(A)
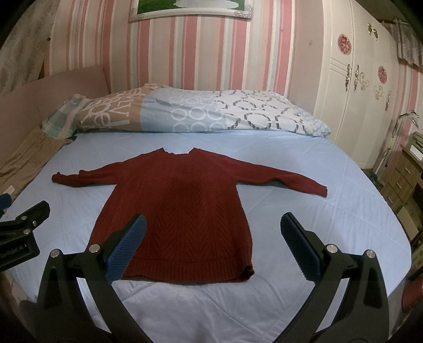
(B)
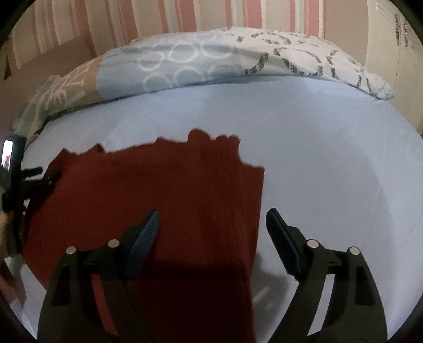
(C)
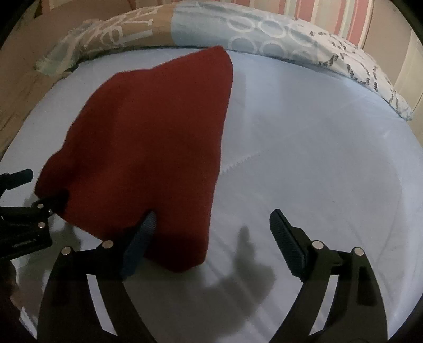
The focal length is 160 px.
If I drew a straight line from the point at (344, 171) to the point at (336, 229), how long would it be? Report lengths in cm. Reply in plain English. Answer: Straight line: 10 cm.
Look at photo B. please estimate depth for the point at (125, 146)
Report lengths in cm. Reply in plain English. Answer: Maybe 27 cm.
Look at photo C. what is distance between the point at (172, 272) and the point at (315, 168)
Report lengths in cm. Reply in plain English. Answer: Somewhere around 21 cm.
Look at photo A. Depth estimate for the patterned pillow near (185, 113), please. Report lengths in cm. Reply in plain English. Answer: It's roughly 86 cm from the lens.
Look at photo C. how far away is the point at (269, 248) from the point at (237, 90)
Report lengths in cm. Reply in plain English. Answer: Looks like 26 cm.
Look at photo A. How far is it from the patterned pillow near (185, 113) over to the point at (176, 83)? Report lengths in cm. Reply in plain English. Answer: My estimate is 99 cm.
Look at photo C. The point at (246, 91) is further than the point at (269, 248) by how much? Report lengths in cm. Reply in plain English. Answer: 14 cm behind.
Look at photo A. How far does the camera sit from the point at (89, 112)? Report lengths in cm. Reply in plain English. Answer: It's roughly 84 cm from the lens.
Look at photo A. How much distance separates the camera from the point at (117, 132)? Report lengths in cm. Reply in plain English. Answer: That's 88 cm.
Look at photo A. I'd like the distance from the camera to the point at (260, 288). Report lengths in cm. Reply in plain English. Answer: Depth: 26 cm.
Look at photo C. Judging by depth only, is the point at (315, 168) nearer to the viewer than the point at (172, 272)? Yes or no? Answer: no
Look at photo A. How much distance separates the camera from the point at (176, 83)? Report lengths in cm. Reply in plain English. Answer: That's 159 cm.
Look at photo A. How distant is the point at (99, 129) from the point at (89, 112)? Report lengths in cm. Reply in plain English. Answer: It comes to 15 cm.
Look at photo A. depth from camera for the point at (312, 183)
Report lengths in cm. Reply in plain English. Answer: I'd say 55 cm.
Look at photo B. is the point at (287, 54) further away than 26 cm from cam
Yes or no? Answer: yes
